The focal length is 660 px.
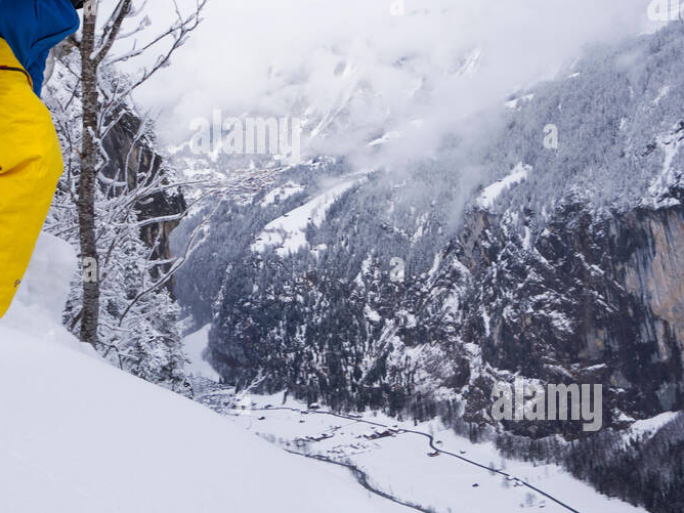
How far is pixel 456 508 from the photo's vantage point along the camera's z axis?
83413 mm

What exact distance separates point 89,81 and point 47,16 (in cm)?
336

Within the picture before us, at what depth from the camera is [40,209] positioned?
2257 millimetres

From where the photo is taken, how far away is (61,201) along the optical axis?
31.8 feet

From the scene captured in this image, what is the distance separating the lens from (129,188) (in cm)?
849

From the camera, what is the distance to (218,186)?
7.31 meters

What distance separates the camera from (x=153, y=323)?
19.7 meters

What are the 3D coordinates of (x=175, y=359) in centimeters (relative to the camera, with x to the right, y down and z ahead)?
(-532, 320, 2062)

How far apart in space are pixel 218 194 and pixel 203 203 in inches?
15.0

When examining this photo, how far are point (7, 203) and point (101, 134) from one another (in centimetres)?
396

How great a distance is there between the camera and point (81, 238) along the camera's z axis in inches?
219

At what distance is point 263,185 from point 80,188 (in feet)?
8.27

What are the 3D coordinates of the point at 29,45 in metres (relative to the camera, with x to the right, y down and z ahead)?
(-1.26, -0.84, 2.42)

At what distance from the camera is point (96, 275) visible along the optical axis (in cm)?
566

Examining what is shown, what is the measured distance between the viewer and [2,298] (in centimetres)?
231

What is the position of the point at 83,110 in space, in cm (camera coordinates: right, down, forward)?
(-231, -130, 550)

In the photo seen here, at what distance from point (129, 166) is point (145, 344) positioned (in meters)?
10.4

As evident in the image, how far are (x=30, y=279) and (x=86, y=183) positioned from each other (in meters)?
1.72
